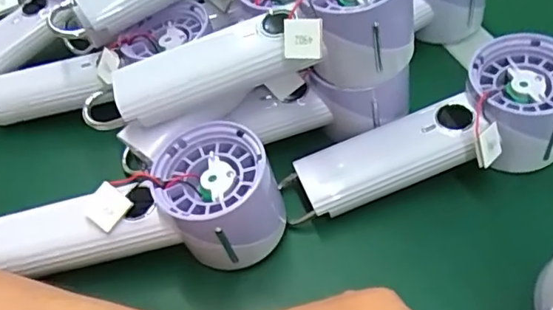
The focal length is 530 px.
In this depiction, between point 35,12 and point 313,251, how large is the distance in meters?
0.282

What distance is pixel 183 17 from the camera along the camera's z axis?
36.8cm

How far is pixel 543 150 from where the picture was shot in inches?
12.45

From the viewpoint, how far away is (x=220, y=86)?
29.0cm

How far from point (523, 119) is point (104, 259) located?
0.247m

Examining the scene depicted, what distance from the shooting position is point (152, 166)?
29.6cm

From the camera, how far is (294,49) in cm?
27.4

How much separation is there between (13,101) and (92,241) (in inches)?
5.92

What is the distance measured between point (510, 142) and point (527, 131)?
0.012 metres

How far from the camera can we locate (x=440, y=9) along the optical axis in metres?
0.384

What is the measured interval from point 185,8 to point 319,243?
186 millimetres

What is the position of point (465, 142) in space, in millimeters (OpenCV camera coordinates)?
(109, -7, 308)

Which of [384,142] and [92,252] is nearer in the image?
[92,252]

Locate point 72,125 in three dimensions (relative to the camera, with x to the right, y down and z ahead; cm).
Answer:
(-14.8, -2.1, 38.3)

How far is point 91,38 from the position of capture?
379 mm

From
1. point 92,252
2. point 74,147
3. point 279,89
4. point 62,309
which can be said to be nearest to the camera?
point 62,309

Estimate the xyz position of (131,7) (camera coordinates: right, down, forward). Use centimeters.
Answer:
(-9.6, -9.7, 34.4)

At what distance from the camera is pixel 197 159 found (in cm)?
29.5

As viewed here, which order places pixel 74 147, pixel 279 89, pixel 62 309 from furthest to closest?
pixel 74 147 > pixel 279 89 > pixel 62 309

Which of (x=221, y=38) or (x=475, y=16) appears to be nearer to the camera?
(x=221, y=38)

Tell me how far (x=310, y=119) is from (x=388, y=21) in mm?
89

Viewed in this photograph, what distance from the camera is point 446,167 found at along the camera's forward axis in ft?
1.039

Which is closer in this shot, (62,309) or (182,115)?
(62,309)
